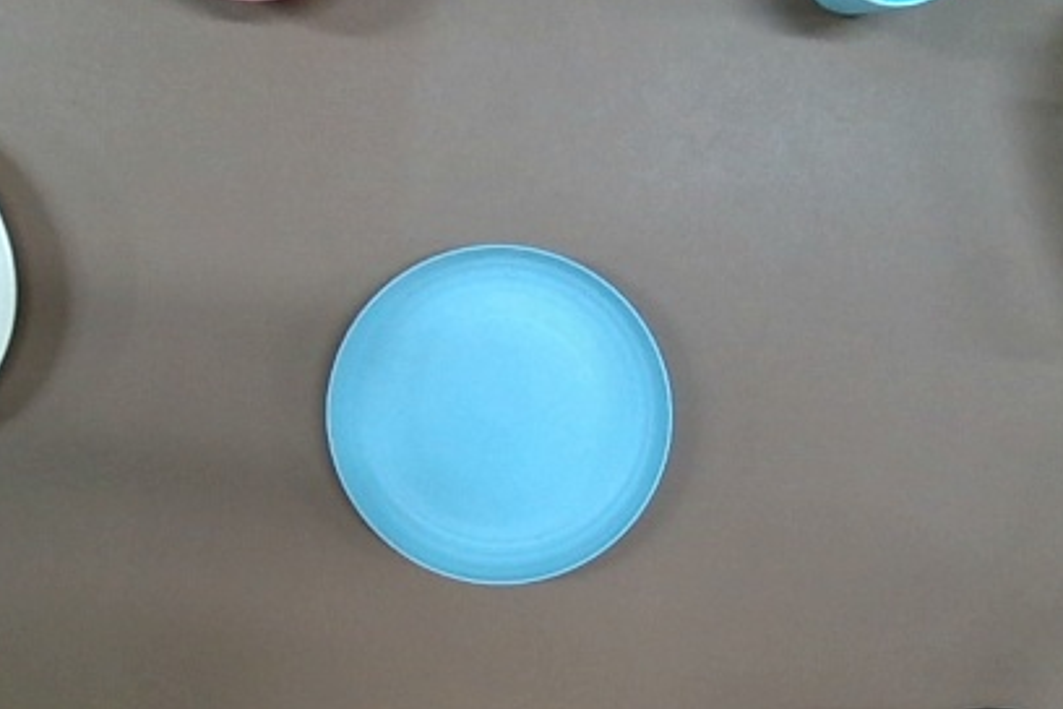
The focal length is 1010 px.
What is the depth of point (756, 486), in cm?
61.1
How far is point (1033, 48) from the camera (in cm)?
54.4
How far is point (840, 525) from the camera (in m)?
0.615
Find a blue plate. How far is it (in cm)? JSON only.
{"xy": [498, 387], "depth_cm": 59.9}
